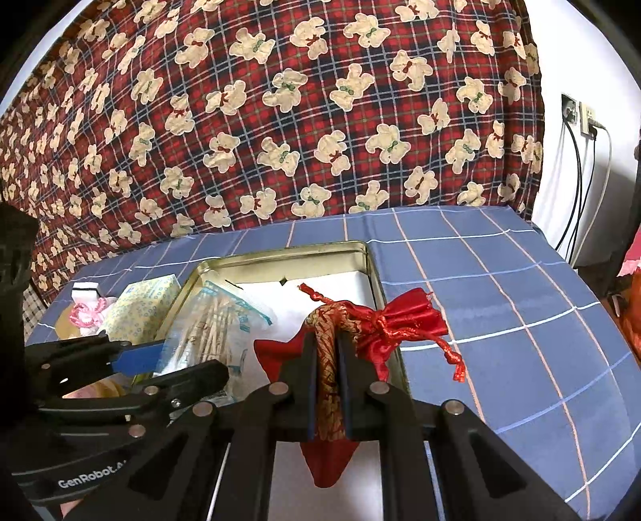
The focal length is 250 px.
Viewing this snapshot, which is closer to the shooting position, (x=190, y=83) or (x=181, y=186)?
(x=190, y=83)

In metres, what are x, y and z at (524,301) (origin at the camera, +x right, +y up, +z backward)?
(0.229, -0.029, -0.211)

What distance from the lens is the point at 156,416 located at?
0.071m

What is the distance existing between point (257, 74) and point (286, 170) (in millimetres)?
179

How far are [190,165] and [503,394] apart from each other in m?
0.528

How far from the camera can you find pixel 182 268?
365 mm

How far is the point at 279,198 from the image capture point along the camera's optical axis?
1.399 ft

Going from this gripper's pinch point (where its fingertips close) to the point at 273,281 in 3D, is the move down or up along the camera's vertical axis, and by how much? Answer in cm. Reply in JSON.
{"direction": "up", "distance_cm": 3.1}

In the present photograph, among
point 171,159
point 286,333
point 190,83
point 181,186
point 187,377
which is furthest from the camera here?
point 181,186

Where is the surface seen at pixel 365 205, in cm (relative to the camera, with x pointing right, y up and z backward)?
(7.8, 12.9, -43.5)

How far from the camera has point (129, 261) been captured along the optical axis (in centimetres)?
43.1

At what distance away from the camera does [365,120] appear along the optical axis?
0.337 m

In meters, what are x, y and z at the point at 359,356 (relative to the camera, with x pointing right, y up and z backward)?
(0.018, -0.039, -0.116)

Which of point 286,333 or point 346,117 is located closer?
point 286,333

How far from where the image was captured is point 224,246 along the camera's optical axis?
404 millimetres

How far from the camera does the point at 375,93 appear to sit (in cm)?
30.6

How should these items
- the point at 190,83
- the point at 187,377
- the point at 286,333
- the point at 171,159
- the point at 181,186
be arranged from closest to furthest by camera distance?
1. the point at 187,377
2. the point at 286,333
3. the point at 190,83
4. the point at 171,159
5. the point at 181,186

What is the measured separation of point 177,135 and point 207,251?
21.9 centimetres

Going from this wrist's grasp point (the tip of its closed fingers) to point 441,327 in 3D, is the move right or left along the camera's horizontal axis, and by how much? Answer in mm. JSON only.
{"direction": "right", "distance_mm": 57}

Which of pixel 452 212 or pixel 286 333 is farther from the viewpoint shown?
pixel 452 212

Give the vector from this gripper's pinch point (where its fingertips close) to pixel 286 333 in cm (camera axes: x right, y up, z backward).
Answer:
(-3.6, -1.7, -9.5)

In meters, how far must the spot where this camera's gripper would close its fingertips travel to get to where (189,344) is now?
0.085

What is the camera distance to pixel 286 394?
0.244 feet

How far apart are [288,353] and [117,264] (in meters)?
0.580

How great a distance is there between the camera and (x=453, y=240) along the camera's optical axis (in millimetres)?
329

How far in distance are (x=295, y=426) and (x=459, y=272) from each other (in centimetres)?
27.5

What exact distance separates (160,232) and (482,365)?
592 mm
